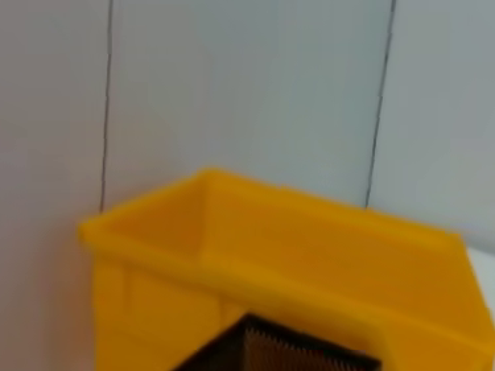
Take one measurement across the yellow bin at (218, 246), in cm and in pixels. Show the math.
Actual size ≈ 23.7 cm
Edge pixels: (93, 301), (483, 303)
Size in the image = √((483 - 93)² + (303 - 301)²) = 390 px
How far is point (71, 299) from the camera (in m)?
0.506
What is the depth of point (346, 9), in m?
0.734
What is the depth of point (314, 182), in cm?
76.4
